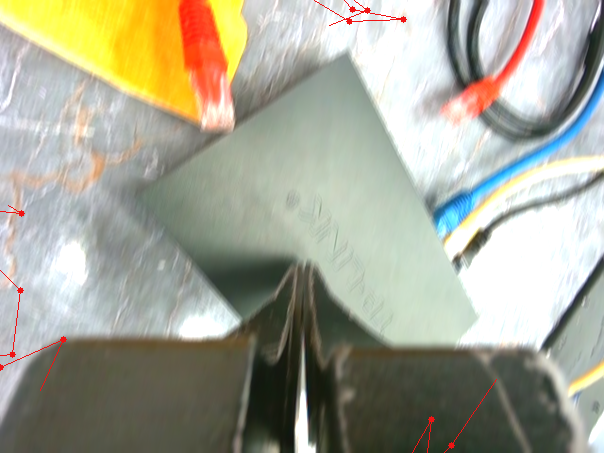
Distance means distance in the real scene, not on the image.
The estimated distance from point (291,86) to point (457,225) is 12 cm.
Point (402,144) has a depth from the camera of 20 cm.
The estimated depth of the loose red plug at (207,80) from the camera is 12 cm.
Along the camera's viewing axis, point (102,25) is 13 cm out.
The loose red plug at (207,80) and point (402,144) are 11 cm apart.
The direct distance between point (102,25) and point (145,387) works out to 14 cm.
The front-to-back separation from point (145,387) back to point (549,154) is 22 cm.
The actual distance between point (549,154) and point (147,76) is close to 25 cm.
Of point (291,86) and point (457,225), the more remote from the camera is point (457,225).
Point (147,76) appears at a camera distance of 14 cm.
